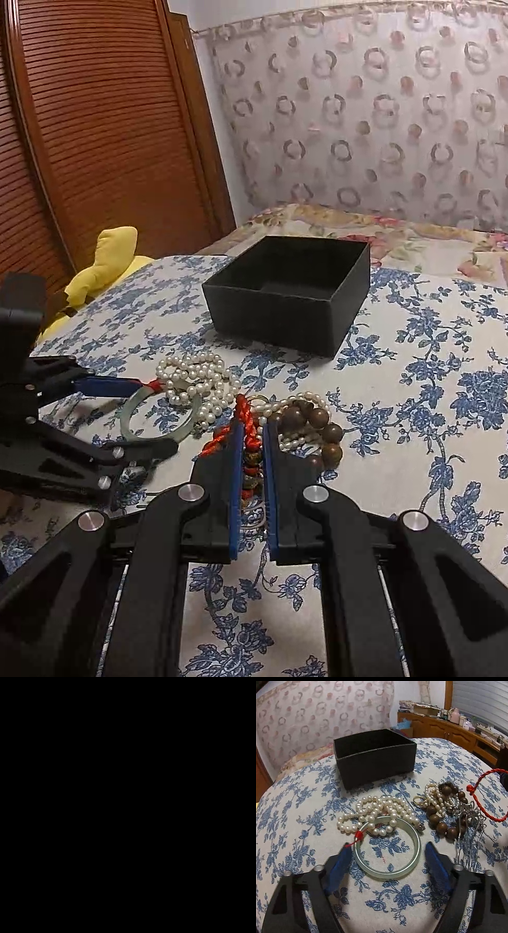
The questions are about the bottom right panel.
What's the z-distance of the open black box @ (375, 758) from the camera (mm)? Reply in plain English. -> Depth: 165 millimeters.
At what distance from the camera does pixel (333, 810) appear (mm)? Reply in plain English. -> Estimated at 161 millimeters.
pixel (436, 789) or pixel (417, 889) nearer to camera
Reply in plain English. -> Pixel (417, 889), it seems.
Tell me whether pixel (337, 809) is closer to the camera than pixel (361, 733). Return a boolean. -> True
